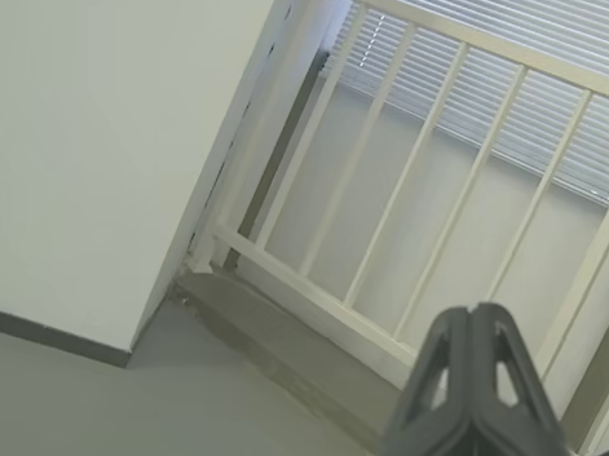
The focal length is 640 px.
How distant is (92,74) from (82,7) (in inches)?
4.74

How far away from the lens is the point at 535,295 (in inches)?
48.45

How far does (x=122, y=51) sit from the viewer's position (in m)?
1.30

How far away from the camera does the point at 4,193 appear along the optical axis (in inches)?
53.26

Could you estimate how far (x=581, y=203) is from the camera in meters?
1.18

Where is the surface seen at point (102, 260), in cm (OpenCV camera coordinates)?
(-37.9, 6.3, 139.4)

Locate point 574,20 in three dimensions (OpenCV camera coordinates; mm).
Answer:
(555, -441, 1233)

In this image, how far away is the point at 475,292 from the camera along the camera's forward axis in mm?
1319

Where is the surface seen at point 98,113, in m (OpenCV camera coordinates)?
(-0.372, -0.217, 1.328)

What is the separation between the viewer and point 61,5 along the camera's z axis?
127.4 centimetres

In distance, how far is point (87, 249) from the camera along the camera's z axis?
4.550ft

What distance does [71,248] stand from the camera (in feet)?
4.54

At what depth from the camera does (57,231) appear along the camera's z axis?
137.5 cm
